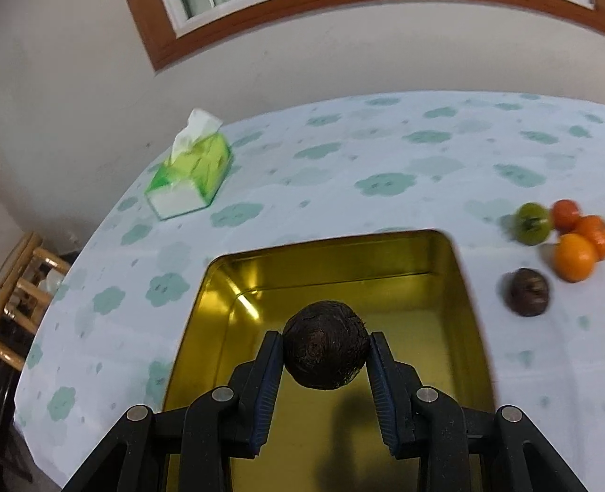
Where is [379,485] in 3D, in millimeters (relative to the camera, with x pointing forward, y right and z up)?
(119, 41, -135)

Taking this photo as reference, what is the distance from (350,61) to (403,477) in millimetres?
829

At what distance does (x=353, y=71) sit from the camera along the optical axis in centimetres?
67.6

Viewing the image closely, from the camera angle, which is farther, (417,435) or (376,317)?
(376,317)

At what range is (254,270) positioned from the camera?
22.6 centimetres

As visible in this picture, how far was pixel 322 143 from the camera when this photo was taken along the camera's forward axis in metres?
0.417

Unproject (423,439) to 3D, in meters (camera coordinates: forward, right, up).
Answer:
(0.058, 0.031, -0.050)

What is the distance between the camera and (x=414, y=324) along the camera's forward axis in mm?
185

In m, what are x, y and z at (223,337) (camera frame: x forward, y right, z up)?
(0.211, -0.062, -0.069)

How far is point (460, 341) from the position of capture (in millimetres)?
157

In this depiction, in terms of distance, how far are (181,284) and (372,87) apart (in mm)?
701

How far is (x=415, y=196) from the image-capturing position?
0.915ft

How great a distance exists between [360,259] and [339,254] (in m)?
0.017

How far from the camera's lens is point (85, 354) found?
25.3cm

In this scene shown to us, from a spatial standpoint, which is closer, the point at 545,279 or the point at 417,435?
the point at 417,435

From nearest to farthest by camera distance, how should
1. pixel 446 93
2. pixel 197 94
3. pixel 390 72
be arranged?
1. pixel 446 93
2. pixel 390 72
3. pixel 197 94

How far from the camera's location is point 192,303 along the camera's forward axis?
26.1 centimetres

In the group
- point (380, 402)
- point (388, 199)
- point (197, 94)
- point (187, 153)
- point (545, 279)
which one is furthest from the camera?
point (197, 94)

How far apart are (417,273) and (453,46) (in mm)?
712

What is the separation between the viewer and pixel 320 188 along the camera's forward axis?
1.090 feet

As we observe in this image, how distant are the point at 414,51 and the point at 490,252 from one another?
660 millimetres

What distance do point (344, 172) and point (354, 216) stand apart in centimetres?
8.6

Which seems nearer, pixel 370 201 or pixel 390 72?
pixel 370 201
